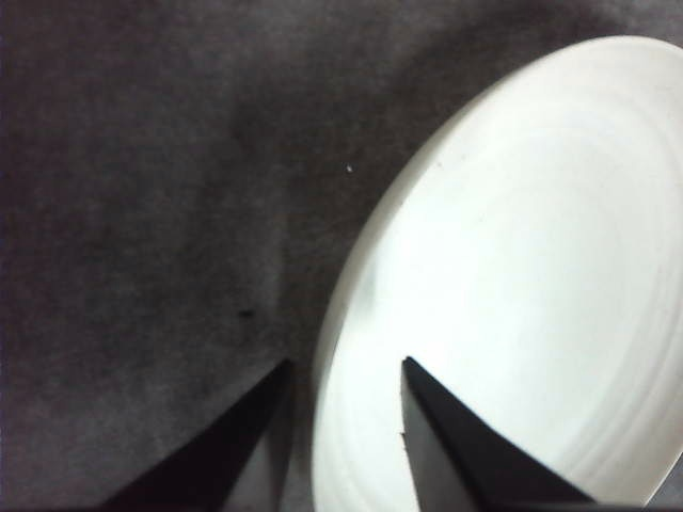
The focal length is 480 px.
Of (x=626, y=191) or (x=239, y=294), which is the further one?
(x=626, y=191)

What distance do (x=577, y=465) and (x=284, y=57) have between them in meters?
0.20

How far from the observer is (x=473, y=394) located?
0.568ft

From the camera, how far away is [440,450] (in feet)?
0.28

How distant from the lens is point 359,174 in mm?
140

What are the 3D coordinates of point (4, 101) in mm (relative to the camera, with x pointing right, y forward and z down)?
(-70, 98, -31)

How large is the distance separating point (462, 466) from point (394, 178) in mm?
90

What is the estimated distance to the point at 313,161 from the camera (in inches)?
5.23

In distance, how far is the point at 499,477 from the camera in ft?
0.24

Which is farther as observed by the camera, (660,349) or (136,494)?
(660,349)

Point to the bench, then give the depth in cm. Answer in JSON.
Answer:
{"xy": [140, 213], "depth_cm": 11.5}

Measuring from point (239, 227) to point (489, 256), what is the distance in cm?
8.2

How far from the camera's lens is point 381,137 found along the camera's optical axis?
0.14 m

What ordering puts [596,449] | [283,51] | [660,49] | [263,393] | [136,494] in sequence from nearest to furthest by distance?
[136,494]
[263,393]
[283,51]
[660,49]
[596,449]

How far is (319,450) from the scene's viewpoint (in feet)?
0.44

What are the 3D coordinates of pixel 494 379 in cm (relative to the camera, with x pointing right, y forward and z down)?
(5.3, 17.7, 4.5)

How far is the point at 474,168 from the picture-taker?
0.464 feet

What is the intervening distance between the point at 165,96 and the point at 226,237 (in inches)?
1.43
